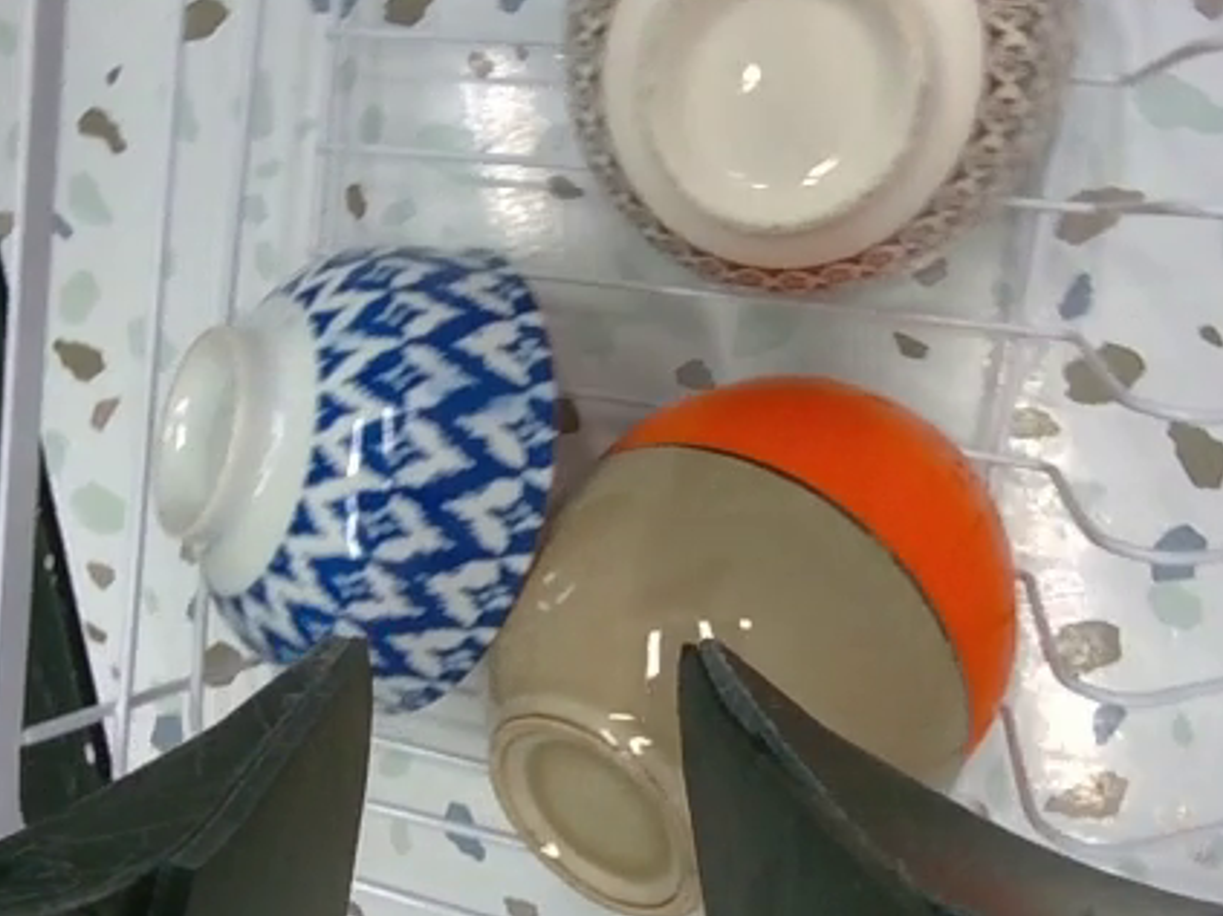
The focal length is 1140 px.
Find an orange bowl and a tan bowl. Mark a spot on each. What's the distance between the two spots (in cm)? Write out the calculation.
Orange bowl: at (816, 431), depth ≈ 24.5 cm
Tan bowl: at (683, 547), depth ≈ 22.6 cm
Difference across the image ≈ 4.0 cm
Depth difference = 24.5 − 22.6 = 1.9 cm
Straight-line distance = √(difference across the image² + depth difference²) = √(4.0² + 1.9²) = 4.4 cm
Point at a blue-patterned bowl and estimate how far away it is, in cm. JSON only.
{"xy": [354, 431], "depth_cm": 22.9}
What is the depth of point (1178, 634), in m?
0.291
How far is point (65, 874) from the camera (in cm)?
7.4
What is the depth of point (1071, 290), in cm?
28.8
